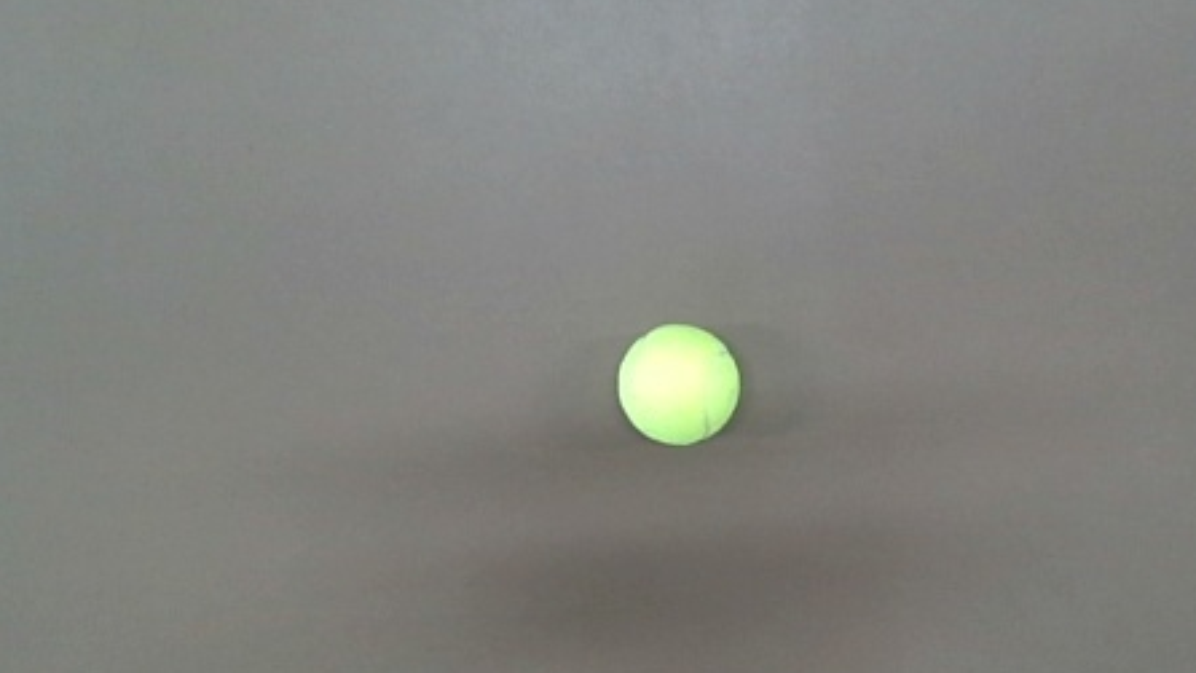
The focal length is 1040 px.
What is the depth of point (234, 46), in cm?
56.5
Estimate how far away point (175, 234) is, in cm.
58.5
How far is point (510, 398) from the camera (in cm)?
60.3
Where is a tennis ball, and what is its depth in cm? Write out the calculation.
Location: (682, 371)
Edges: (620, 384), (738, 384)
Apparent size = 738 - 620 = 118 px
Physical size ≈ 6.3 cm
Depth = focal length * physical size / apparent size = 1040 * 6.3 / 118 = 55.5 cm
